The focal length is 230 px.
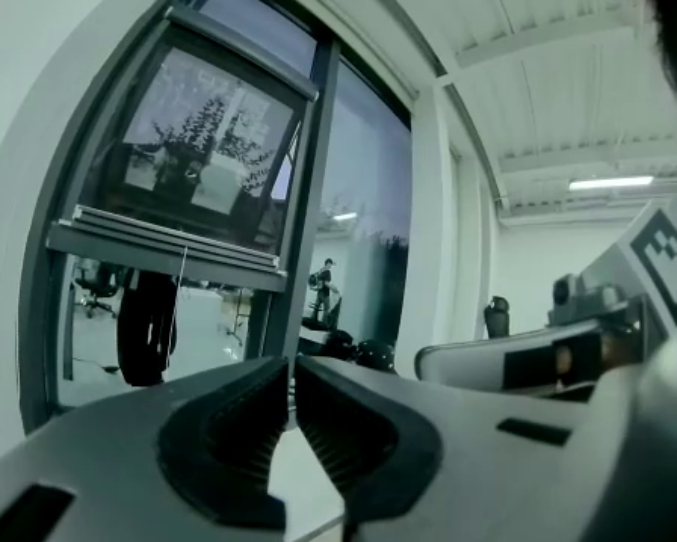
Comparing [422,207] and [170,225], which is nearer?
[170,225]

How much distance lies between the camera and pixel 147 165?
0.44 metres

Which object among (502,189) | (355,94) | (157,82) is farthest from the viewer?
(502,189)

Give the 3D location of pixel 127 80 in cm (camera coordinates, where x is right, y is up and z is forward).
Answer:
(-56.8, 52.7, 32.9)

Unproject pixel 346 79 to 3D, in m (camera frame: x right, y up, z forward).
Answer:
(0.096, 1.105, 1.069)

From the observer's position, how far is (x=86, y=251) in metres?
0.35

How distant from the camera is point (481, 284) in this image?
262.0 centimetres

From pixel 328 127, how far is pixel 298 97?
18.9cm

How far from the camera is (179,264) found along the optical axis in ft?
1.75

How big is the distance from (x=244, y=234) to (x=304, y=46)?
1.14 metres

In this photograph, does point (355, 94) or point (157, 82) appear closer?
point (157, 82)

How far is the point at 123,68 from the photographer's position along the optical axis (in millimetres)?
305

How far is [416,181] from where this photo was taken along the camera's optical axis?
140.8cm

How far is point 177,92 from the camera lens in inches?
18.11

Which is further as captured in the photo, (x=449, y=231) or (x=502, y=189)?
(x=502, y=189)

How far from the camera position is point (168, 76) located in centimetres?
42.3

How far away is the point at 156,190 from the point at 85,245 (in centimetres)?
24.2

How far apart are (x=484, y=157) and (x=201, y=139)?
2.92 meters

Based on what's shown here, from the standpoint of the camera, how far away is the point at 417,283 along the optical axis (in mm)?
1336

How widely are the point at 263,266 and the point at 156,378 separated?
546 mm

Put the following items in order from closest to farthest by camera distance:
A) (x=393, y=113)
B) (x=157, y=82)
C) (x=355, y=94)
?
(x=157, y=82), (x=355, y=94), (x=393, y=113)

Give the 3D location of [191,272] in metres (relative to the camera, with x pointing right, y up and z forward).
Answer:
(-0.414, -0.014, 0.564)

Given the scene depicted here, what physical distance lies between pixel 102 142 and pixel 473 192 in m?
2.67
